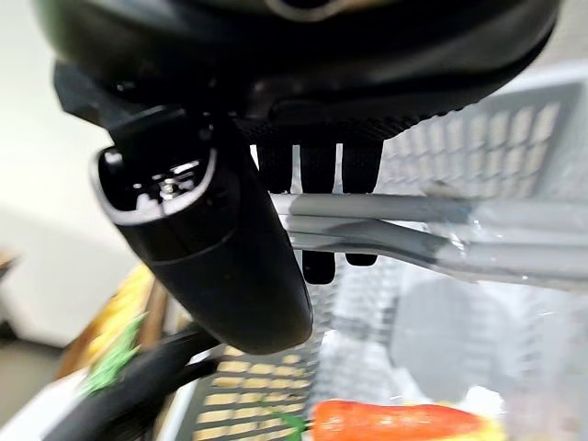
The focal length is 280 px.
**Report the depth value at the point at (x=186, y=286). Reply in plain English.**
The z-distance from the camera to the point at (x=186, y=286) is 68 mm.

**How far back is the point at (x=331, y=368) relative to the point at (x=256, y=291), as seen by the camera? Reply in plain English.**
Along the viewing axis, the point at (x=331, y=368) lies beyond the point at (x=256, y=291) by 282 mm.

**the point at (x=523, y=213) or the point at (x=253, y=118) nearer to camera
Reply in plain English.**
Depth-wise, of the point at (x=523, y=213) and the point at (x=253, y=118), the nearer is the point at (x=253, y=118).

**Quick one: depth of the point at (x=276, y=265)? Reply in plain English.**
From the lens, the point at (x=276, y=265) is about 74 mm away.

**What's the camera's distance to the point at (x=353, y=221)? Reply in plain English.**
From where the picture was taken, the point at (x=353, y=221) is about 102 mm away.

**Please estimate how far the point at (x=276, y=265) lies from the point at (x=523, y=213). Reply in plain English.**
The point at (x=276, y=265) and the point at (x=523, y=213) sit about 85 mm from each other.

